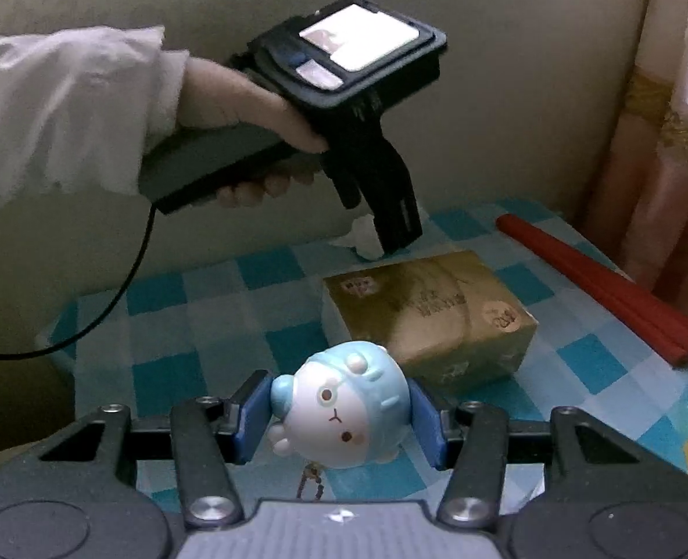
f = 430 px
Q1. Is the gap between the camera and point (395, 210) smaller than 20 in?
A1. yes

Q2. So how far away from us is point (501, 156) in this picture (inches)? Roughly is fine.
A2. 19 in

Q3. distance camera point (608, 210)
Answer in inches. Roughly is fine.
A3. 23 in

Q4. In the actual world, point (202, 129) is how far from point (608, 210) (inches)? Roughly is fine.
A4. 24 in

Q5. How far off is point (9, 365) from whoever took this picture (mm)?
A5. 365 mm

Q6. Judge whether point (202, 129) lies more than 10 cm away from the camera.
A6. yes

